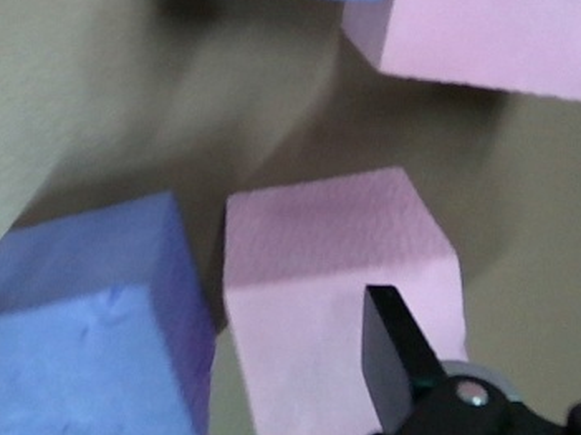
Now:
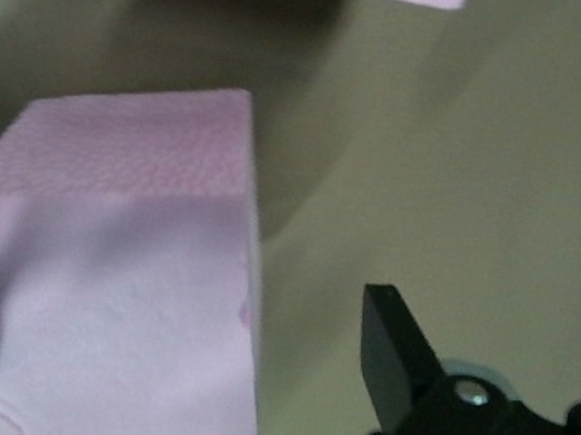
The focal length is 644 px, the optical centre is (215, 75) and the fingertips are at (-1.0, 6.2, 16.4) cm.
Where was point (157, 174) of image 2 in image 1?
[377, 253]
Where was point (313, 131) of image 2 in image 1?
[487, 203]
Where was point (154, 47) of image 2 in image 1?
[346, 137]
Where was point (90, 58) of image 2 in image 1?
[293, 149]
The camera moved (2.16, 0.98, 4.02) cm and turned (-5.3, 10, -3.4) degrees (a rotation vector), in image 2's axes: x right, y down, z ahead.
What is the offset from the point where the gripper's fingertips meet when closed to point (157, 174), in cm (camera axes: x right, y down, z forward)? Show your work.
Same point in image 1: (377, 253)
Lens distortion: small
Corrected for the turn = (377, 253) rotated by (5.3, -10, 3.4) degrees = (251, 192)
Disparity in x = 251 - 157 = 94 px
Pixels from centre = 251 - 215 = 36 px
Depth = (focal length × move right - pixels from centre × move ahead) / disparity = (644 × 2.16 - 36 × 4.02) / 94 = (1391.04 - 144.72) / 94 = 1246.32 / 94 = 13.3 cm
Right of the camera = (x - centre x) × depth / focal length = (157 - 215) × 13.3 / 644 = -1.2 cm
Down from the camera = (y - centre y) × depth / focal length = (174 - 75) × 13.3 / 644 = 2.0 cm
From the fingertips = (right, down, depth) - fingertips = (-1.2, 2.0, 13.3) - (-1.0, 6.2, 16.4) = (-0.2, -4.2, -3.1) cm
Is that point where the fingertips would close? no
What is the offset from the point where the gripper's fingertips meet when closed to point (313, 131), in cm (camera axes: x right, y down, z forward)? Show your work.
Same point in image 1: (487, 203)
Lens distortion: small
Corrected for the turn = (487, 203) rotated by (5.3, -10, 3.4) degrees = (354, 148)
Disparity in x = 354 - 313 = 41 px
Pixels from centre = 354 - 215 = 139 px
Depth = (focal length × move right - pixels from centre × move ahead) / disparity = (644 × 2.16 - 139 × 4.02) / 41 = (1391.04 - 558.78) / 41 = 832.26 / 41 = 20.3 cm
Right of the camera = (x - centre x) × depth / focal length = (313 - 215) × 20.3 / 644 = 3.1 cm
Down from the camera = (y - centre y) × depth / focal length = (131 - 75) × 20.3 / 644 = 1.8 cm
From the fingertips = (right, down, depth) - fingertips = (3.1, 1.8, 20.3) - (-1.0, 6.2, 16.4) = (4.1, -4.4, 3.9) cm
Is that point where the fingertips would close? no
